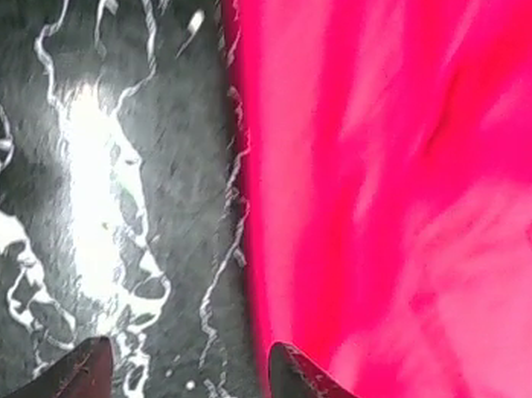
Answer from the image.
1. For the next grasp on the magenta cloth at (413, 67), shift left or shift right?
Right.
2. would 0.3 meters of forward travel leave the gripper short of the magenta cloth
No.
